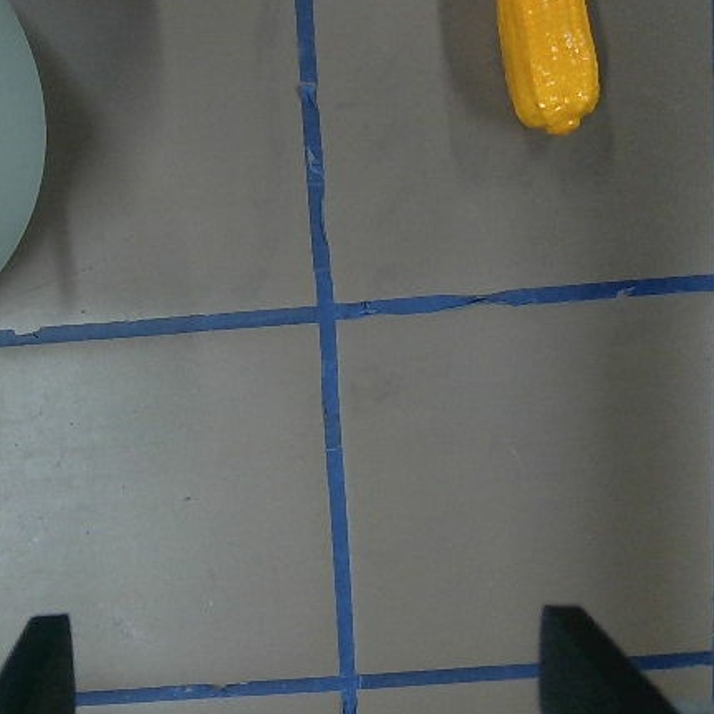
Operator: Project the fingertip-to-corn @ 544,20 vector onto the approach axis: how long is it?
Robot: 26.0cm
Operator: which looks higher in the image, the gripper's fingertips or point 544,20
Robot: point 544,20
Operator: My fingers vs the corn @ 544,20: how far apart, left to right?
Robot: right by 14.5cm
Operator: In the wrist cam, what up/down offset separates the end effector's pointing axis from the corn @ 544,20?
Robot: up by 20.9cm
